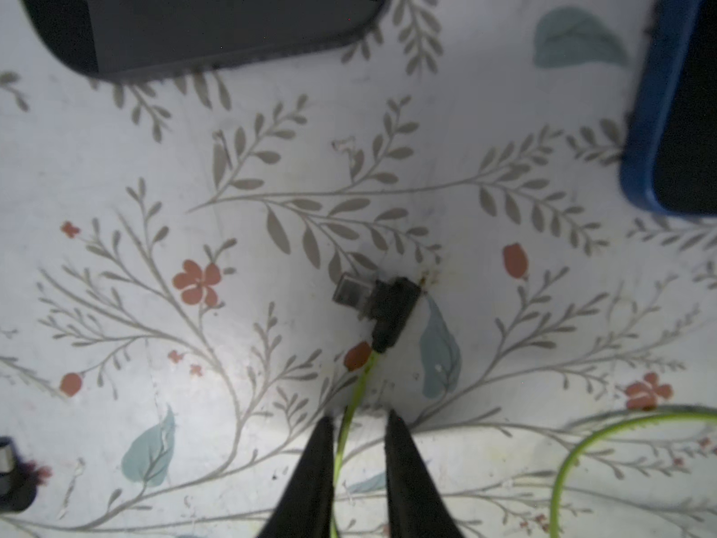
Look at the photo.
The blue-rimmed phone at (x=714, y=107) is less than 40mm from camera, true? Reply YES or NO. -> NO
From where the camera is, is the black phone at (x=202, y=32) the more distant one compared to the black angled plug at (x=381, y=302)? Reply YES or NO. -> NO
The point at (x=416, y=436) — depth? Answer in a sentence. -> The point at (x=416, y=436) lies at roughly 97mm from the camera.
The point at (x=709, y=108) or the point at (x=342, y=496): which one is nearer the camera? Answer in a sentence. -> Of the point at (x=709, y=108) and the point at (x=342, y=496), the one in front from the camera's view is the point at (x=709, y=108).
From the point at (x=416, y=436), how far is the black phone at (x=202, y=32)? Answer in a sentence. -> The 3D distance between the point at (x=416, y=436) and the black phone at (x=202, y=32) comes to 113mm.
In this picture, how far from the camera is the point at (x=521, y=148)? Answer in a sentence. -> Looking through the camera, the point at (x=521, y=148) is about 72mm away.
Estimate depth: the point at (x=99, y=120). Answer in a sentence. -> The distance between the lens and the point at (x=99, y=120) is 69mm.
